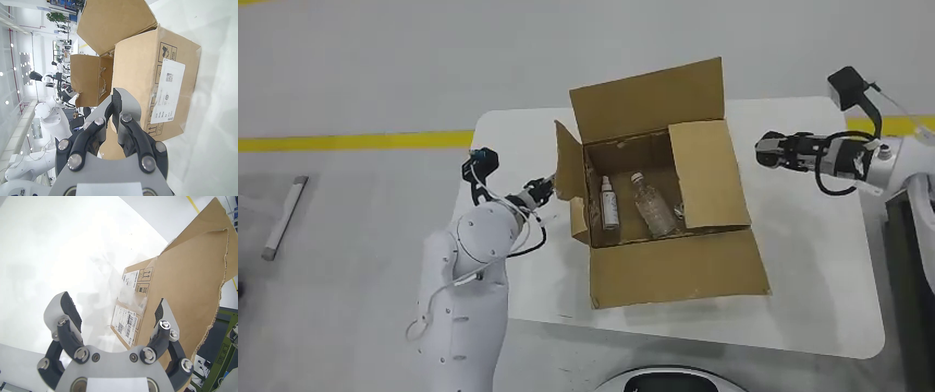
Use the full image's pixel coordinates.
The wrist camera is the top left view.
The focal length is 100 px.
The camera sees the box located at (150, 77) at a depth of 16.9 centimetres.
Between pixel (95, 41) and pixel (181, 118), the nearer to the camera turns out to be pixel (181, 118).
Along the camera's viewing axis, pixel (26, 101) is 567.3 centimetres out.
